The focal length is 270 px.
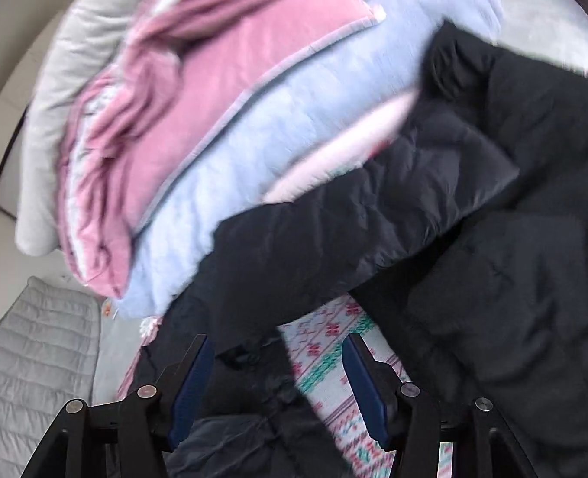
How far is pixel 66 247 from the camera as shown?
0.39 m

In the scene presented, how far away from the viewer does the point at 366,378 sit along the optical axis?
0.265 ft

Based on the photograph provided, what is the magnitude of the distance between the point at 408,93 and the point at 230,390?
423mm

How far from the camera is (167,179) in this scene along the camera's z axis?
1.129 feet

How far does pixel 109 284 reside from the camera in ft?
1.38

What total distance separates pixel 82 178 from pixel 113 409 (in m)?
0.39

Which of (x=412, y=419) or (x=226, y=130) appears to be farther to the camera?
(x=226, y=130)

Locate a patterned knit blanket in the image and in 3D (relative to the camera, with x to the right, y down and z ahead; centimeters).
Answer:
(334, 355), at (3.8, 10.6, 23.0)

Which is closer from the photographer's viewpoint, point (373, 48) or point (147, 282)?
point (373, 48)

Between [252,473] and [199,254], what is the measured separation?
12.92 inches

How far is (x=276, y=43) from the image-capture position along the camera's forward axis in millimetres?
231

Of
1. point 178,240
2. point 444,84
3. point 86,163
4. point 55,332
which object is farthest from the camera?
point 55,332

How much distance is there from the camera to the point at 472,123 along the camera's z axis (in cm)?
18.8

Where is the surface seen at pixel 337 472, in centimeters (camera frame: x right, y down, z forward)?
(3.9, 18.4, 15.4)

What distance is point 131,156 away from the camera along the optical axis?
1.034 feet

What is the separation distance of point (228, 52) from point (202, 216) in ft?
0.77

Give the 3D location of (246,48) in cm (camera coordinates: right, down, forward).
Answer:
(-4.8, -21.0, 23.7)

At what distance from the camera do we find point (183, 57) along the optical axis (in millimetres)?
254
